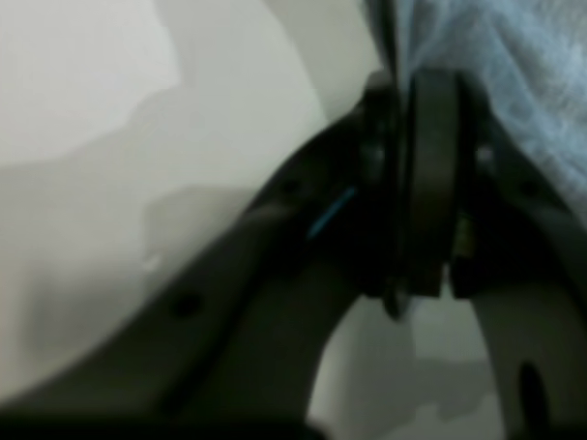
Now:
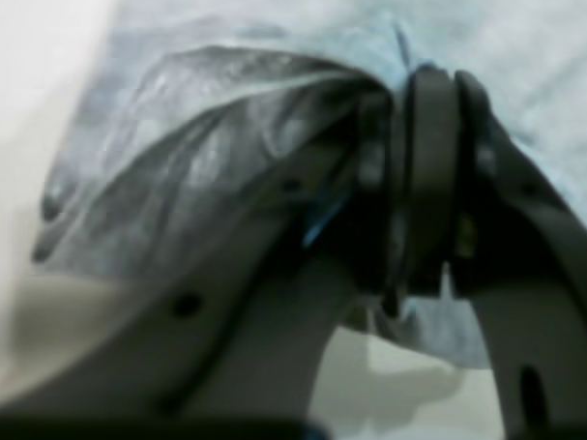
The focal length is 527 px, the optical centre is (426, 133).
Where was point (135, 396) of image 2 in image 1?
on the gripper
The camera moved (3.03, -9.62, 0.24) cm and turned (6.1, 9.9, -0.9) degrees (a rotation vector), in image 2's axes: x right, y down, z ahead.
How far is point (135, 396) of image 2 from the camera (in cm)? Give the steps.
Same point in image 1: it moves with the camera, so can't triangulate
Depth ≈ 5.1 cm
